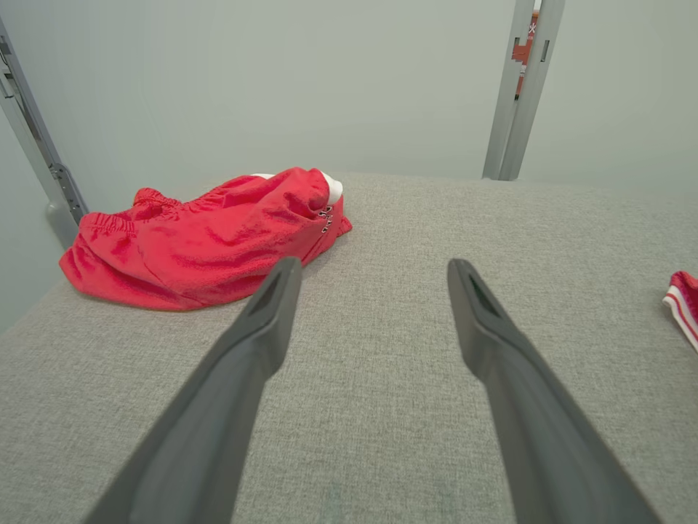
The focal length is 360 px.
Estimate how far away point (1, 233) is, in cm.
55.4
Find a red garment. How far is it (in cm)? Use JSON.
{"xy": [168, 255], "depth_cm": 25.2}
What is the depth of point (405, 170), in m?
0.766
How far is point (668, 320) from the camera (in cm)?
23.4
